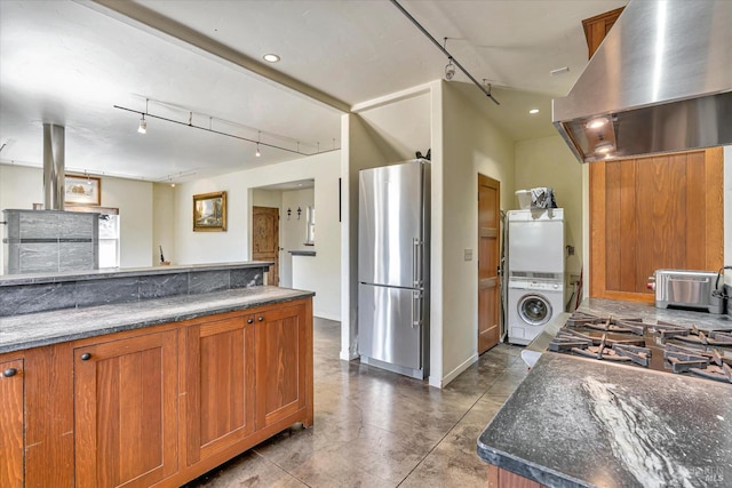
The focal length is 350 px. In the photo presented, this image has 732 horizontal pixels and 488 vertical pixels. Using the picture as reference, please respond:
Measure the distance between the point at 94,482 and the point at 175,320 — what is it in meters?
0.73

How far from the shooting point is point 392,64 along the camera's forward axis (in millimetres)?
2846

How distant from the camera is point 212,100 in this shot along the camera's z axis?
3.60m

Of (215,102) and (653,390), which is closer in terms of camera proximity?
(653,390)

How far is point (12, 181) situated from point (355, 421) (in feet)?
26.6

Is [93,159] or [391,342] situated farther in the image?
[93,159]

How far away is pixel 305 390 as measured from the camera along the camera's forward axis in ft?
7.94

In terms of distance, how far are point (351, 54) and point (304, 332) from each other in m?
2.09

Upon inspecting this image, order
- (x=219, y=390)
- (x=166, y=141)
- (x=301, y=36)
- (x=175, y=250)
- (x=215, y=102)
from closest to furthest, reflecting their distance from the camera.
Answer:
(x=219, y=390)
(x=301, y=36)
(x=215, y=102)
(x=166, y=141)
(x=175, y=250)

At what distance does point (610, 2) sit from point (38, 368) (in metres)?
3.39

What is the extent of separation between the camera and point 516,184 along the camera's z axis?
5.16 meters

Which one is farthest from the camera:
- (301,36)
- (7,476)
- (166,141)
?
(166,141)

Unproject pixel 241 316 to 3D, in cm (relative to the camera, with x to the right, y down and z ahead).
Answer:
(-72, 42, 204)

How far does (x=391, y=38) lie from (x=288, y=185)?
4688 millimetres

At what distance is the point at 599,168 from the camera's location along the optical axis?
240 cm

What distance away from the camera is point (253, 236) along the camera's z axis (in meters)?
7.37

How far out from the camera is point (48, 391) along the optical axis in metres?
1.40

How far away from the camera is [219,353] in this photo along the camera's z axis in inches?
76.4

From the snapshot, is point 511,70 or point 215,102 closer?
point 511,70

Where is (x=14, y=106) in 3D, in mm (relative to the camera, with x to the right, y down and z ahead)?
(-3758, -1467, 3756)

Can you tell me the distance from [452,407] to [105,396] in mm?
2313

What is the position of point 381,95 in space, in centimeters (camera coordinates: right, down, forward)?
(15, -147, 347)

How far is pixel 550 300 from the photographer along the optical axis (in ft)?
13.8
